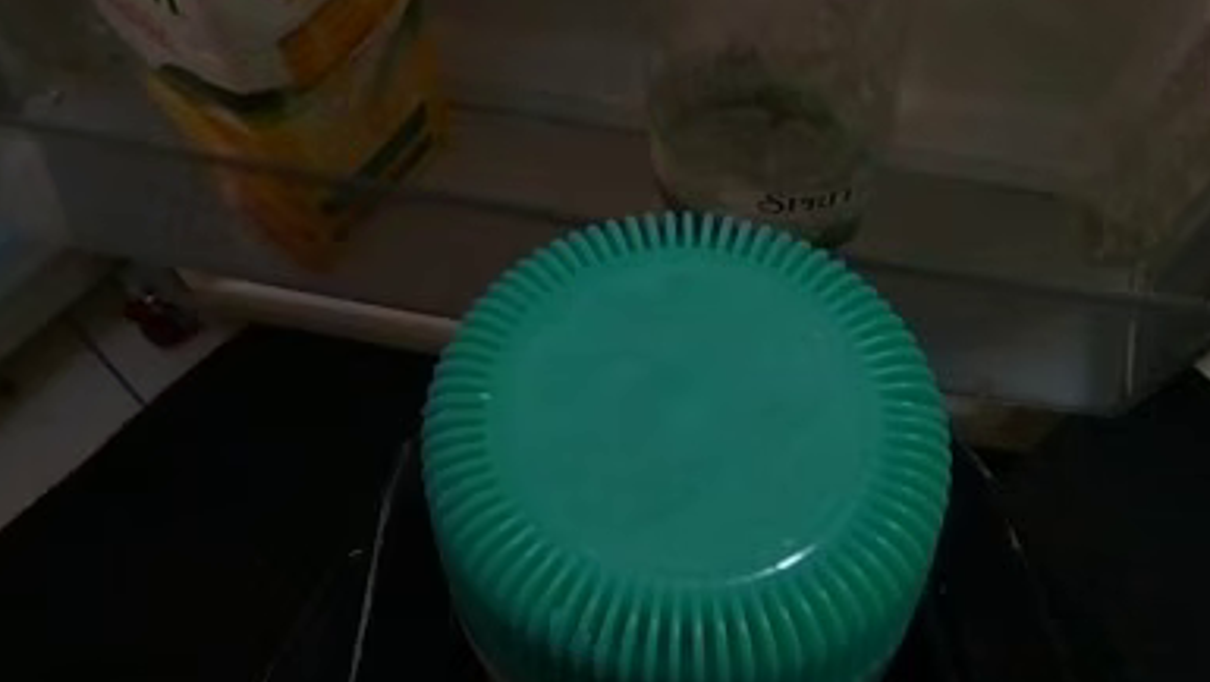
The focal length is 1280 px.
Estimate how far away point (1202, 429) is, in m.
0.414
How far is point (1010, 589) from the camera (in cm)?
7.2
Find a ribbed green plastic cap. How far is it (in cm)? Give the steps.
Position in the image: (686, 425)
Edges: (425, 482), (947, 482)
Apparent size = 947 - 425 = 522 px
Real size ≈ 2.9 cm
Distance = focal length · real size / apparent size = 1280 · 2.9 / 522 = 7.1 cm
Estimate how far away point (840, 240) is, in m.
0.246
